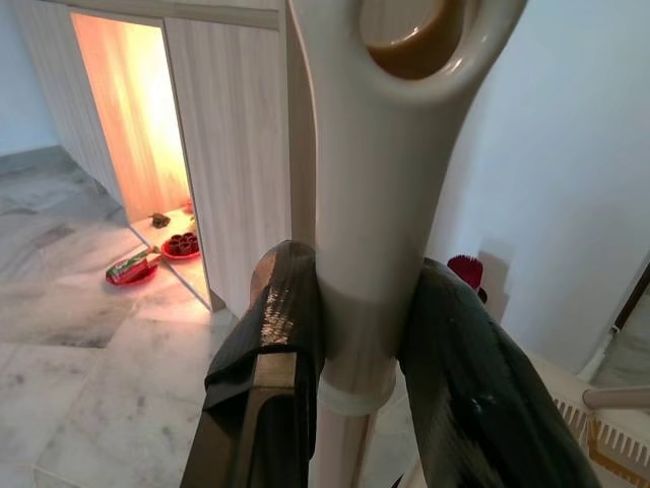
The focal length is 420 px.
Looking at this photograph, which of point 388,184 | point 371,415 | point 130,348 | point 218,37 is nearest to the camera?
point 388,184

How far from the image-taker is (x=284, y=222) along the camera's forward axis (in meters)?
0.763

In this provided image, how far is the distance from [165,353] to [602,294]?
1056 millimetres

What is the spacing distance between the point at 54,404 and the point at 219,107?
80.2cm

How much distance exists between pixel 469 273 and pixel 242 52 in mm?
635

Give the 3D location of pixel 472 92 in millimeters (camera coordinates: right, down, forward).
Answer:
(21, -23, 61)

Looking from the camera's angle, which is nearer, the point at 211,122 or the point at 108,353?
the point at 211,122

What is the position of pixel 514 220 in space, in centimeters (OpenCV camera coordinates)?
(40.8, -5.3, 91.2)

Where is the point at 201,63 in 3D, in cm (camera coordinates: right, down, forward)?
(-23.9, -33.8, 77.4)

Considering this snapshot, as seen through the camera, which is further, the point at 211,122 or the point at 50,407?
the point at 50,407

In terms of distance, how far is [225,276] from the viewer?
3.521 feet

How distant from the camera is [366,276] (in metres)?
0.076

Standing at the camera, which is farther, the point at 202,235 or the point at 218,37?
the point at 202,235

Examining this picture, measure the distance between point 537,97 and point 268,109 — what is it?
52.4 centimetres

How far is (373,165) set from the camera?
0.207 feet

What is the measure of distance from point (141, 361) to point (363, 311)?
1.167 m

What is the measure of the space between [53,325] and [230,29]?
1019mm

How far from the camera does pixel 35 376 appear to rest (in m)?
1.046

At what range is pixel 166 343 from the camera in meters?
1.150

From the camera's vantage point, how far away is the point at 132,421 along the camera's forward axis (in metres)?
0.945

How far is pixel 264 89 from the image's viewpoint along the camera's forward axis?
660mm

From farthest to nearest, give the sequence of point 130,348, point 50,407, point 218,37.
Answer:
point 130,348
point 50,407
point 218,37

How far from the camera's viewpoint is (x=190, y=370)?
3.501 feet
